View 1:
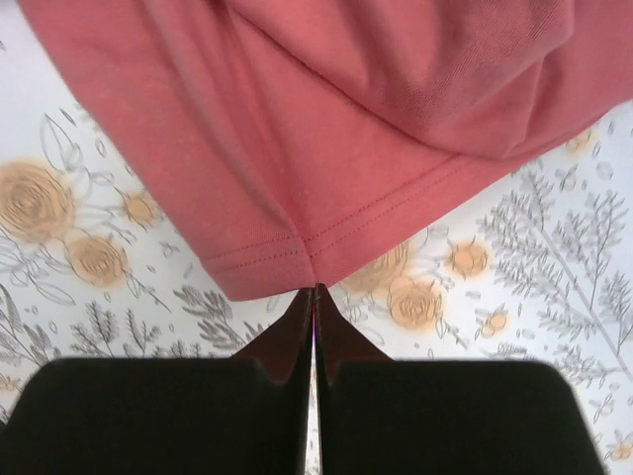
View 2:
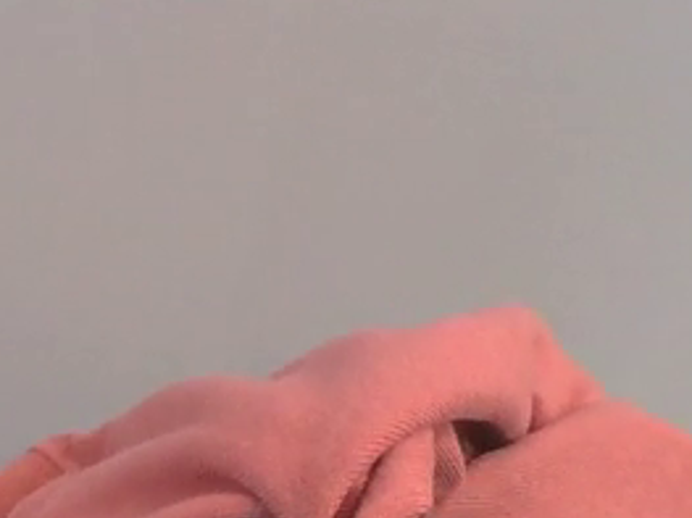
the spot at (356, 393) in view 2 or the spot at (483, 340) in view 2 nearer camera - the spot at (356, 393) in view 2
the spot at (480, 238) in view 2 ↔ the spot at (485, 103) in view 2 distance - 54 mm
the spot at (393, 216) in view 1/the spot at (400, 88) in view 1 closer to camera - the spot at (400, 88) in view 1
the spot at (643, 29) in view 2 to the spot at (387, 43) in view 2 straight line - 83 mm
